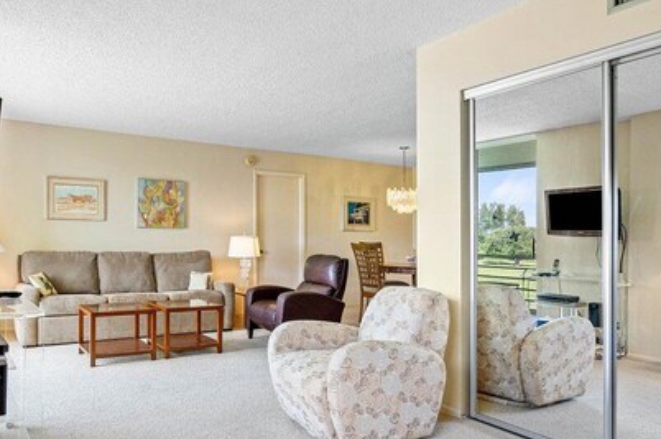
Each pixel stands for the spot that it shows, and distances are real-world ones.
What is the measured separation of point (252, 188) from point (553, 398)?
4958 millimetres

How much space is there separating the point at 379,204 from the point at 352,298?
1.59 metres

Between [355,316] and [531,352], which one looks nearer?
[531,352]

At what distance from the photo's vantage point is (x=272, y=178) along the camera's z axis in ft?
24.8

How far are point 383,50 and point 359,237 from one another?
502cm

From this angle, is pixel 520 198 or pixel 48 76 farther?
pixel 48 76

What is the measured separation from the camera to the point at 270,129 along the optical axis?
6.06 metres

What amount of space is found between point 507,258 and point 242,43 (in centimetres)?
216

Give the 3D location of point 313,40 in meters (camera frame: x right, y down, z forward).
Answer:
(-0.12, -1.16, 3.44)

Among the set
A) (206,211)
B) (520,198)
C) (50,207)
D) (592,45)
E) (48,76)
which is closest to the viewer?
(592,45)

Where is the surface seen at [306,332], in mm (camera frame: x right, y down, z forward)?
(-155, 706, 3253)

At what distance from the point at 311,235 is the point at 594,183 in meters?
5.34

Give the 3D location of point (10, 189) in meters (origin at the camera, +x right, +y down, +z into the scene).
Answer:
(-3.53, -0.33, 5.49)

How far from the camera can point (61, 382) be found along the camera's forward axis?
377 centimetres

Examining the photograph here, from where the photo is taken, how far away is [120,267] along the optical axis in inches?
231

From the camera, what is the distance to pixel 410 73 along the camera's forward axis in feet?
13.7

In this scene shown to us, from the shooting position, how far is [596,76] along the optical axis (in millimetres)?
2794

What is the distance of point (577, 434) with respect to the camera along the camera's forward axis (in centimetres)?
288

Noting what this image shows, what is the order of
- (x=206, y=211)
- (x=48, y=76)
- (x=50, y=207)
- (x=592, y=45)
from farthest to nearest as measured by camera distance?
(x=206, y=211) > (x=50, y=207) > (x=48, y=76) > (x=592, y=45)

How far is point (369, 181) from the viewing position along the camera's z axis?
860 centimetres

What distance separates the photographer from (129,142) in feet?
20.6

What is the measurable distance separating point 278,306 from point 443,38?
293 centimetres

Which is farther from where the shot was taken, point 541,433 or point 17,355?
point 17,355
